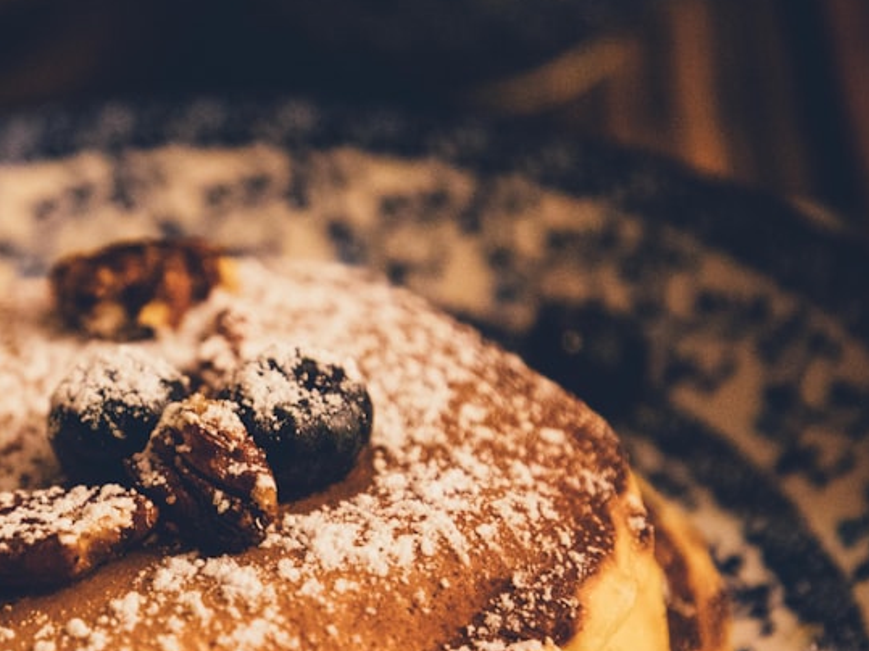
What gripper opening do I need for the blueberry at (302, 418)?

17 mm

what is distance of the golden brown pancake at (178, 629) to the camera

223 mm

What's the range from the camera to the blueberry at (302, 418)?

232 mm

